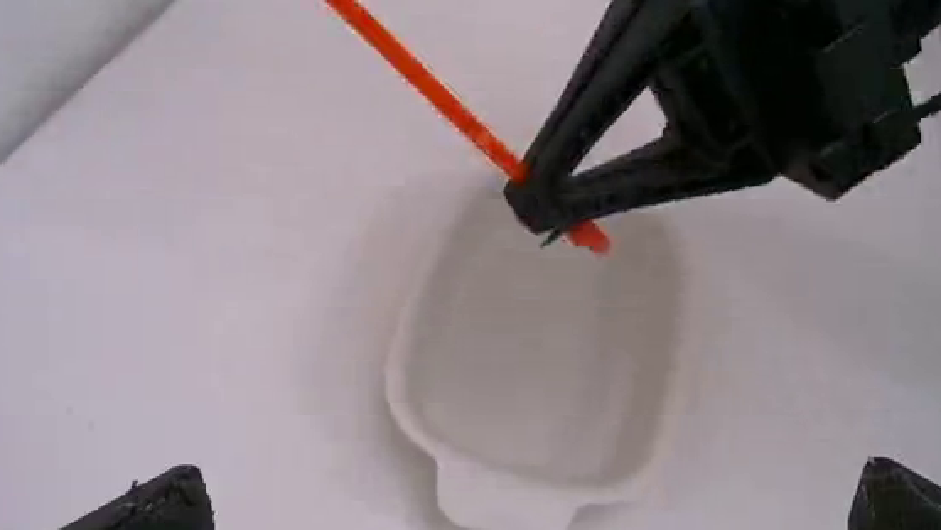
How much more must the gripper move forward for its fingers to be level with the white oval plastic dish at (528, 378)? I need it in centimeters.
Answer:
22.5 centimeters
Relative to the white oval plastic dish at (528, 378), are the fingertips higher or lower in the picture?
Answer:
lower
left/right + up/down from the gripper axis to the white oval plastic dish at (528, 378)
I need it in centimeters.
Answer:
left by 0.1 centimeters, down by 14.4 centimeters
